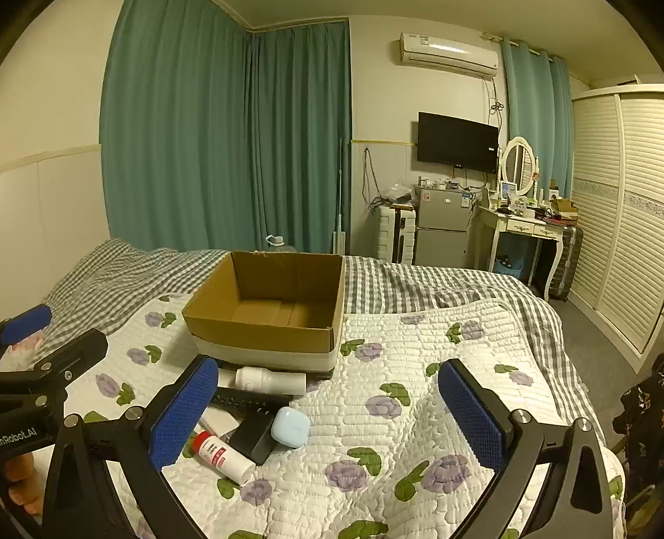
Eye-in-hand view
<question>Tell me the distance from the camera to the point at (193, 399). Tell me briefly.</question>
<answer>It's roughly 3.2 inches from the lens.</answer>
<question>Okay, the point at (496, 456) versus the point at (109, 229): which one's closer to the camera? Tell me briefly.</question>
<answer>That's the point at (496, 456).</answer>
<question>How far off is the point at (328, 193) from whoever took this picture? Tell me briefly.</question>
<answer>Around 90.6 inches.</answer>
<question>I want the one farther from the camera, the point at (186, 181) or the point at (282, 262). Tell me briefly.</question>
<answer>The point at (186, 181) is more distant.</answer>
